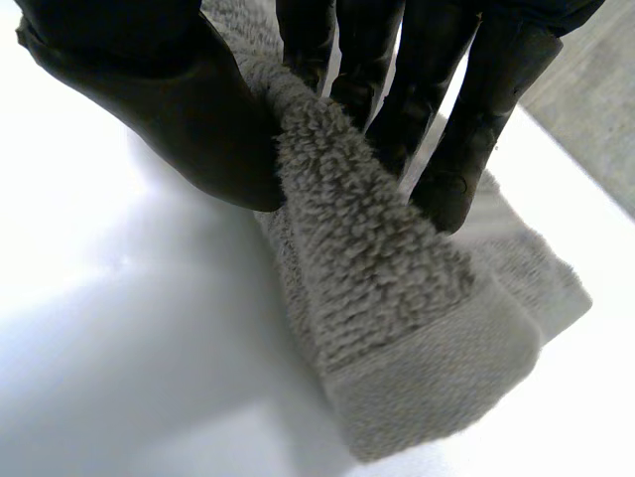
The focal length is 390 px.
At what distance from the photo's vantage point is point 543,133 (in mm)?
563

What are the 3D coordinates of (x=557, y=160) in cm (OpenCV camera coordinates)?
(33.1, -10.2, 52.8)

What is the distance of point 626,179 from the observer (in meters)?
0.517

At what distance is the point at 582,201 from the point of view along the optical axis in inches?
18.95

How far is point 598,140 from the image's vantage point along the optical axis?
1.751ft

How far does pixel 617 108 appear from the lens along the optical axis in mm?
513

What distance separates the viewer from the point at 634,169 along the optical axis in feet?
1.675

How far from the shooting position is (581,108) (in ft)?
1.777

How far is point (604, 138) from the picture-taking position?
52.8 centimetres

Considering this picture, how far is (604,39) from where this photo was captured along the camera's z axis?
1.684 feet
